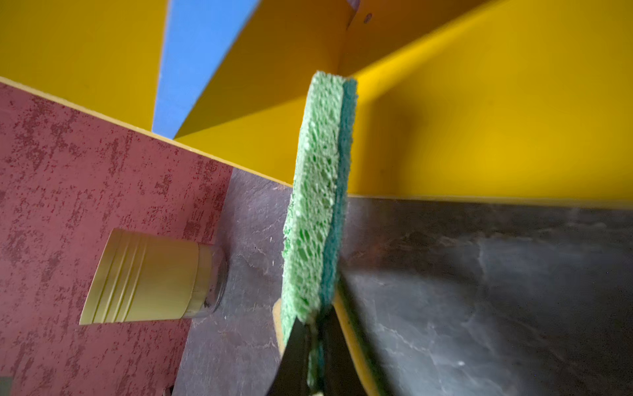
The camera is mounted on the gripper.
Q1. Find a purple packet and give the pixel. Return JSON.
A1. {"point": null}

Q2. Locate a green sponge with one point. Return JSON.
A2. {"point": [316, 192]}

